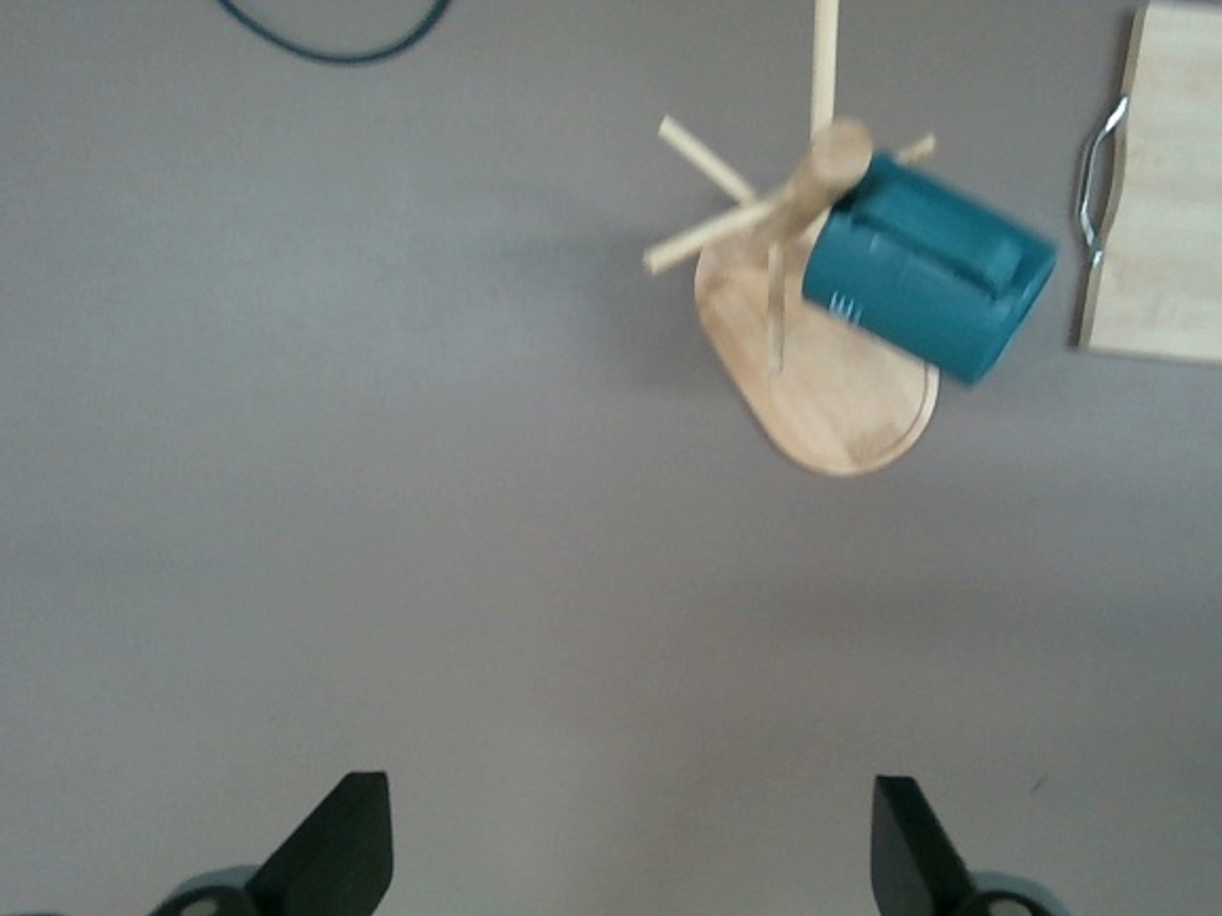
The dark teal cup has a width of 3.9 inches.
The distance between the lens and the dark teal cup is 14.0 inches.
